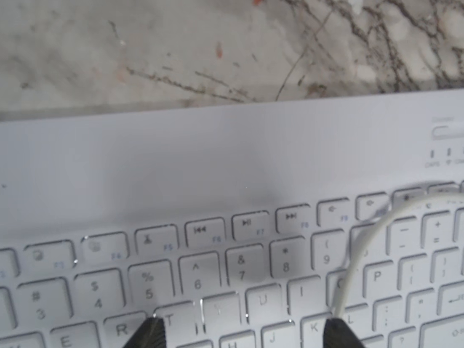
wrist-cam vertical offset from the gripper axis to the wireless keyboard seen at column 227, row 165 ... up: 4.3 centimeters
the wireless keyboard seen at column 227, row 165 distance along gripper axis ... 3.0 centimeters
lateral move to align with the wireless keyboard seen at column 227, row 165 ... left: 0.5 centimeters
